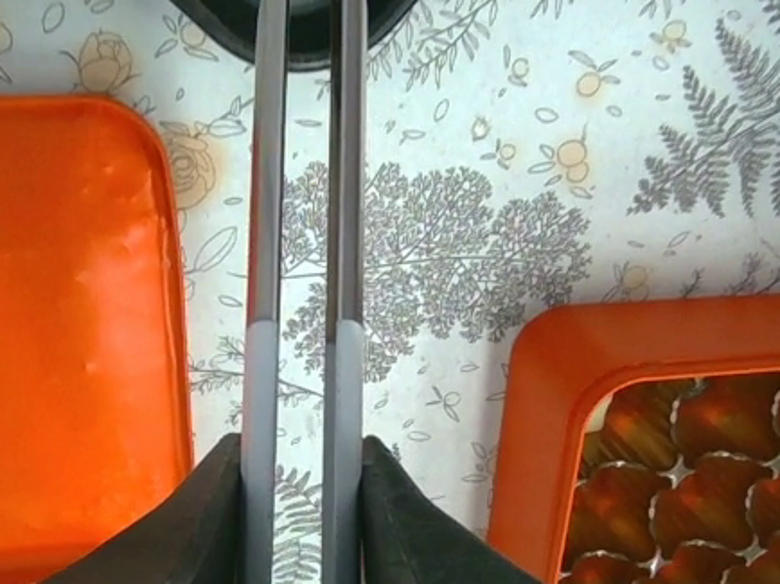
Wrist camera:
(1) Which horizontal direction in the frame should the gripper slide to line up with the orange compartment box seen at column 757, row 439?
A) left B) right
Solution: B
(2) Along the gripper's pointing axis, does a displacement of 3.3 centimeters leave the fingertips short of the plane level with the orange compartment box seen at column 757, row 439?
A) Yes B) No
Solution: A
